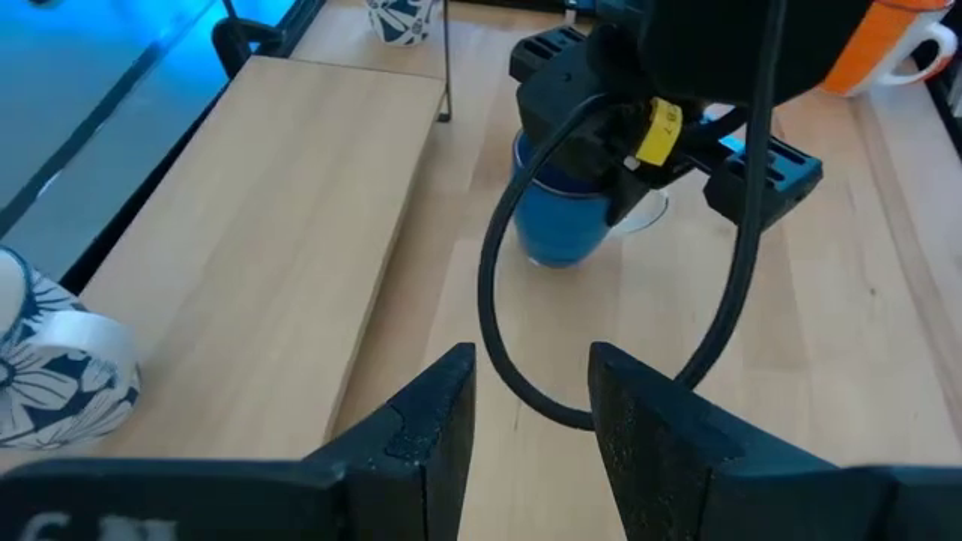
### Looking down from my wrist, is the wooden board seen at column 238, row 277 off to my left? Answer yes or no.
Yes

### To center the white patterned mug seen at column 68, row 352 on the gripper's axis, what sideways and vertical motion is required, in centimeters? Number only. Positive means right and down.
(-20.9, 5.7)

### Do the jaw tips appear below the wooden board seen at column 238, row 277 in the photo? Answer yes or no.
Yes

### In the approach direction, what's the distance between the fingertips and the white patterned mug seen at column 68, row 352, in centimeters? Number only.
10.5

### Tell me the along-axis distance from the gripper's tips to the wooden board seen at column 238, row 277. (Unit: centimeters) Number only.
22.4

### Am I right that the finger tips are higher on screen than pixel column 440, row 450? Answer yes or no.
Yes

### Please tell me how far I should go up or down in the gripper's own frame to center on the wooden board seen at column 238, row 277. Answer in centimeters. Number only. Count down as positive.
6.2

